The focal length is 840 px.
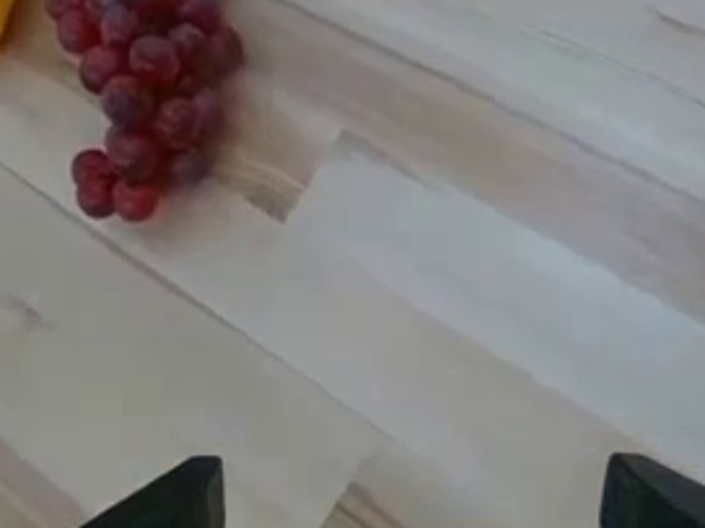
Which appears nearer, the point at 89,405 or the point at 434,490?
the point at 434,490

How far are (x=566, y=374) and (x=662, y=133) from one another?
89mm

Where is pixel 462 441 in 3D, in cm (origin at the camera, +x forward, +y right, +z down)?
(28.7, 3.8, 6.1)

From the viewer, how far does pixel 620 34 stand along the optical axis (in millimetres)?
309

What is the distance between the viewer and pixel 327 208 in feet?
1.081

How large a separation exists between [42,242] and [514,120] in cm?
20.8

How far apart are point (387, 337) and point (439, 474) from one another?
53 mm

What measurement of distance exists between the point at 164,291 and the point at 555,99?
0.168 m

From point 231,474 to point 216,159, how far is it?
12.9 centimetres

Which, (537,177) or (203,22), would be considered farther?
(203,22)

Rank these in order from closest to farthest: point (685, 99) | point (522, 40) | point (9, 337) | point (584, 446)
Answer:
point (584, 446)
point (685, 99)
point (522, 40)
point (9, 337)

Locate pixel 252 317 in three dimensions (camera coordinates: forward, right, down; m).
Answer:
(0.328, -0.039, 0.021)

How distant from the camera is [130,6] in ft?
1.076

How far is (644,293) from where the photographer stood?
0.281 m

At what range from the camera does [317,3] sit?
35.7cm

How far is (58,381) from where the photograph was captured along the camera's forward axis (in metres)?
0.351

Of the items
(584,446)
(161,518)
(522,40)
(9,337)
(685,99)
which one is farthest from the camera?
(9,337)

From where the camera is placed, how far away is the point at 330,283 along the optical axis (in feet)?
1.051

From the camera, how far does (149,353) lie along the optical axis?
33.9 cm

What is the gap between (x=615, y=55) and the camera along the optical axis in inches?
12.11

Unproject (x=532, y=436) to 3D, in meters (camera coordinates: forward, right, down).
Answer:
(0.280, 0.060, 0.058)

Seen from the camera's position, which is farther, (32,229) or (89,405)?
(32,229)

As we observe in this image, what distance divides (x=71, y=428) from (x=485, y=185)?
193mm
